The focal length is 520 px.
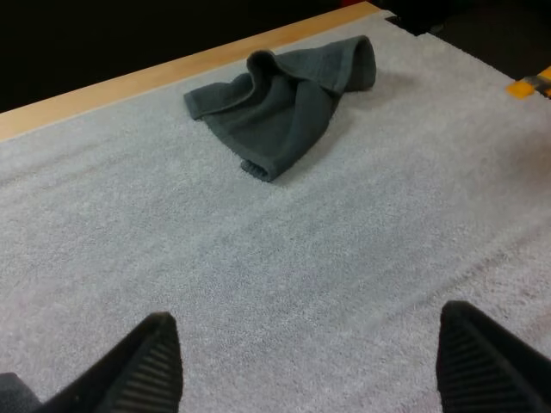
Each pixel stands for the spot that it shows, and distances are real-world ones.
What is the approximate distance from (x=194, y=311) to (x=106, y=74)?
48.8cm

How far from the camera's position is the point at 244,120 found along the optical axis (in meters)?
0.619

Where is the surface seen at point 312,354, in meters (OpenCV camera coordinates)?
(0.020, 0.112, 0.422)

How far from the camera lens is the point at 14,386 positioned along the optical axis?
35.0 cm

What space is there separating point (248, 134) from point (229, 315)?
241mm

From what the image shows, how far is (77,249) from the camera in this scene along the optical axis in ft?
1.618

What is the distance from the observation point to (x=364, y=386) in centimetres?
40.5

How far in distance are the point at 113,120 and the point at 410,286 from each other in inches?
15.66

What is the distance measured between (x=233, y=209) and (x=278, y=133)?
0.121 m

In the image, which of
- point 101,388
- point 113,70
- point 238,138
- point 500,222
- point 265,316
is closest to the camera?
point 101,388

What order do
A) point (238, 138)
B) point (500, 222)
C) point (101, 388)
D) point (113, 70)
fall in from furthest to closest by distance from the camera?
point (113, 70), point (238, 138), point (500, 222), point (101, 388)

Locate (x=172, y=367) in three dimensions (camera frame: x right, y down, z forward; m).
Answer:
(-0.022, 0.029, 0.101)

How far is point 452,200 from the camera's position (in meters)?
0.552

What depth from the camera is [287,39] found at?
782mm

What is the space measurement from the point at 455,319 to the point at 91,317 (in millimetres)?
402

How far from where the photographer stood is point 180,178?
564 millimetres

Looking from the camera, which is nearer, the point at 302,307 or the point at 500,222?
the point at 302,307

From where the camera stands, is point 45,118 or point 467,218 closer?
point 467,218

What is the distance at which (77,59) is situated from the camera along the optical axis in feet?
2.623

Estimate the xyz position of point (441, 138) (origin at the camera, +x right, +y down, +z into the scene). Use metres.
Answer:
(0.184, -0.093, 0.627)

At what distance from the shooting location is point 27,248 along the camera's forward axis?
492mm

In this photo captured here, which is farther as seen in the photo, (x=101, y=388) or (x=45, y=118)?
(x=45, y=118)

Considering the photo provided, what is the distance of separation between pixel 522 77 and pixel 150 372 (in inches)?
29.96
